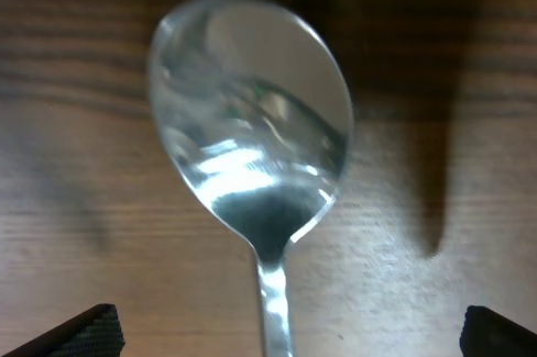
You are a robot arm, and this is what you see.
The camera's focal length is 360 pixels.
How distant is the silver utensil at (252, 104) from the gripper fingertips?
5.7 cm
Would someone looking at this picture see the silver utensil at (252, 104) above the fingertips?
yes
